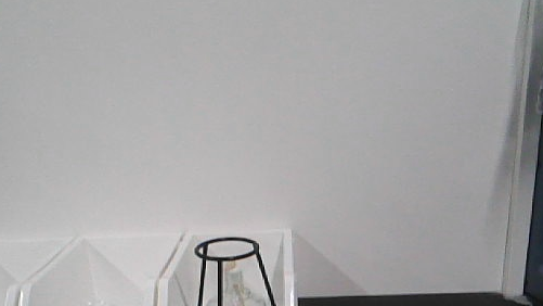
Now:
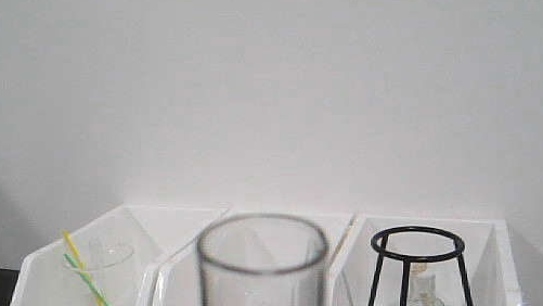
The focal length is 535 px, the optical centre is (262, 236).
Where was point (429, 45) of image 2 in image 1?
[225, 103]
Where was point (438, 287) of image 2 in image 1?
[245, 279]
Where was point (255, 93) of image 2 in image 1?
[92, 139]
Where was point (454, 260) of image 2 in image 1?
[254, 258]
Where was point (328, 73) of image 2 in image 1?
[152, 123]
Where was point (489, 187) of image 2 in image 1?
[278, 205]
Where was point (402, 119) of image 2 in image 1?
[212, 158]
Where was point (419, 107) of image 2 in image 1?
[223, 149]
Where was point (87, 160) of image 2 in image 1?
out of view
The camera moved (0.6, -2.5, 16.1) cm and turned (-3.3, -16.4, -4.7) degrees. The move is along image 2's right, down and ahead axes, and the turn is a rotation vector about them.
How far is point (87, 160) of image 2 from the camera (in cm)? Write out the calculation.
Match in image 1: out of view, so can't triangulate
Estimated depth: about 71.7 cm
